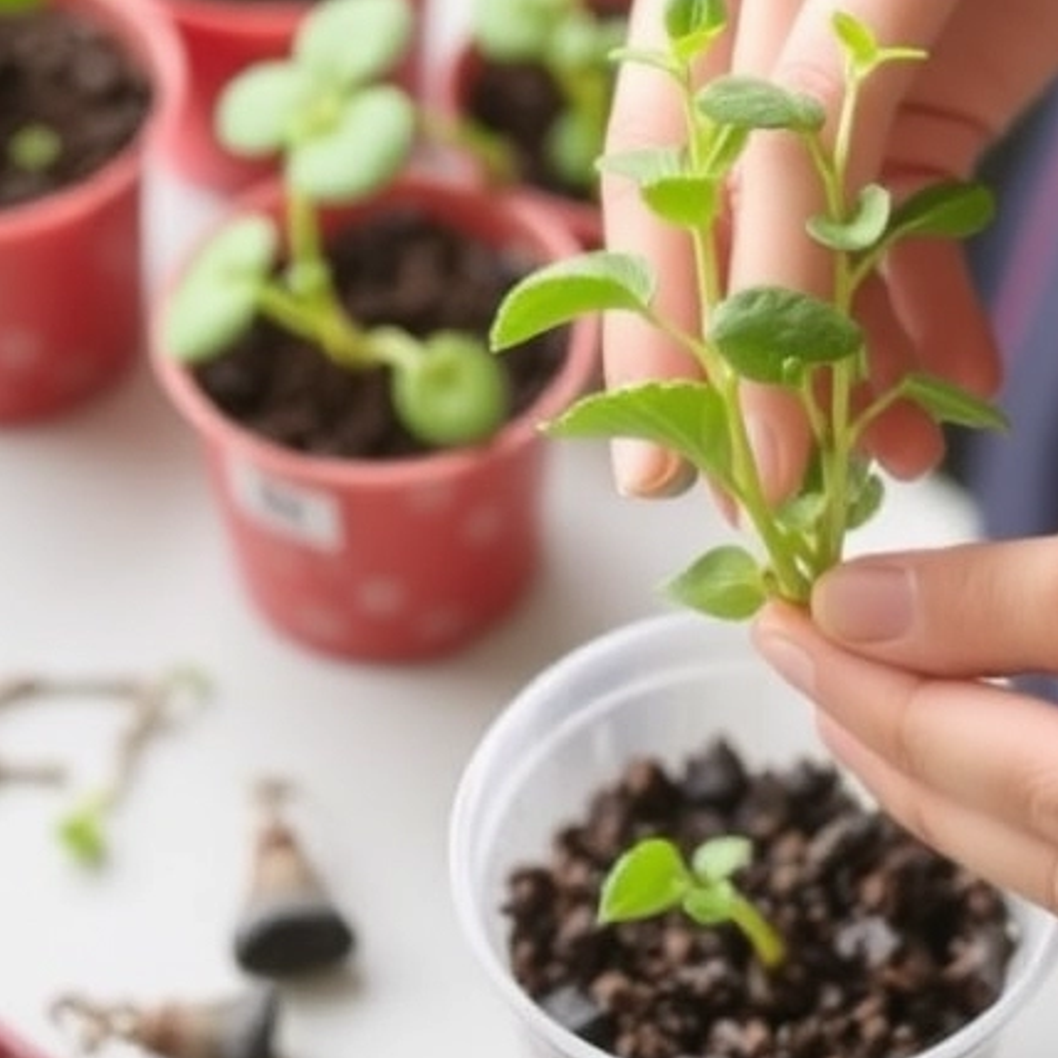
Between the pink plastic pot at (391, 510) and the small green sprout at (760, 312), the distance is 203 millimeters.
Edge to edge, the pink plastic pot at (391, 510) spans 95 millimeters.
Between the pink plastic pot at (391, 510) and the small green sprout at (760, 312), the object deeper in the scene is the pink plastic pot.
